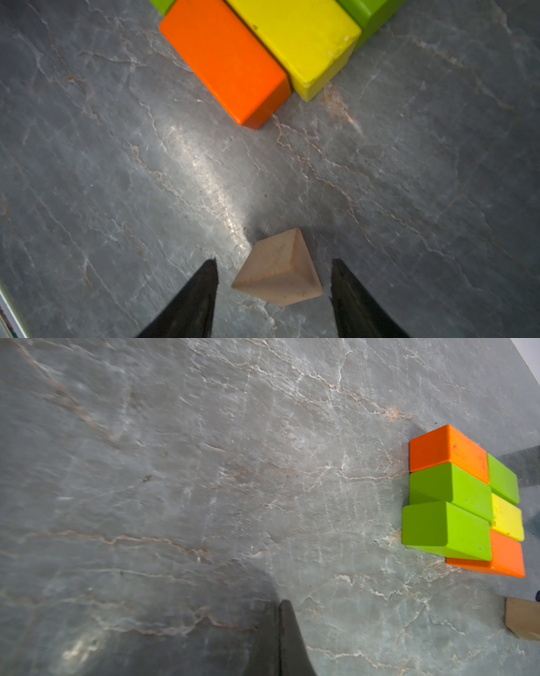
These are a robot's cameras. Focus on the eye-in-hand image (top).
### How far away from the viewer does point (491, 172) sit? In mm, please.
96

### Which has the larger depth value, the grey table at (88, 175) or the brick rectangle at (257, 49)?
grey table

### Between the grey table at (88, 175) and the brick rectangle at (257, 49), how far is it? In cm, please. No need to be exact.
15

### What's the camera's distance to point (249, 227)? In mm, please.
119

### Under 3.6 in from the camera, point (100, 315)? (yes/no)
no

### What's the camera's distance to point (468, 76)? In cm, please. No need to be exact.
9

